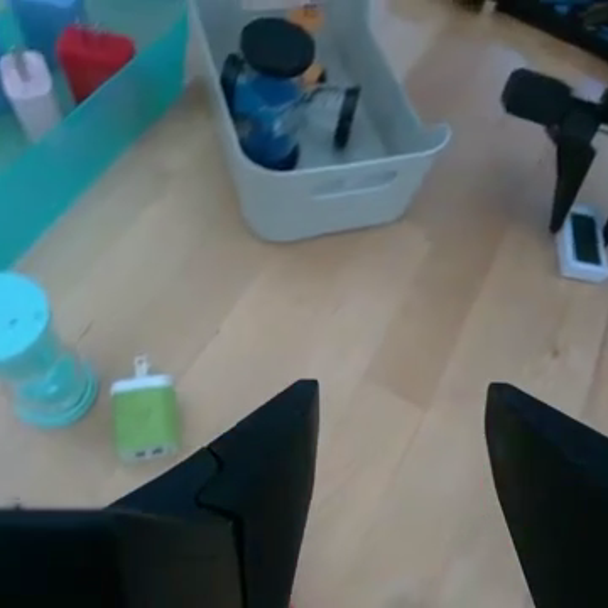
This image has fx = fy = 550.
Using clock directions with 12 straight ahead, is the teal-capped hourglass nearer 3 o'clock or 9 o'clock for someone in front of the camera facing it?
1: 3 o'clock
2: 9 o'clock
1

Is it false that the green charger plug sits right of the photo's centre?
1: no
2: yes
2

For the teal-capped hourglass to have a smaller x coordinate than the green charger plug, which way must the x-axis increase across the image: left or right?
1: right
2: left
1

